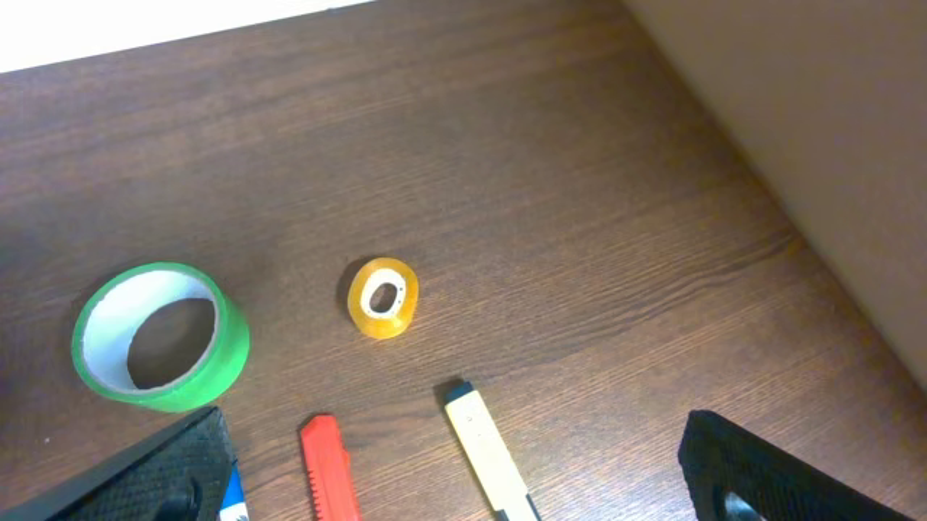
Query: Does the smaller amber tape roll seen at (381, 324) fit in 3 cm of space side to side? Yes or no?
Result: No
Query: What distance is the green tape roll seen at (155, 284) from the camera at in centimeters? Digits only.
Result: 31.7
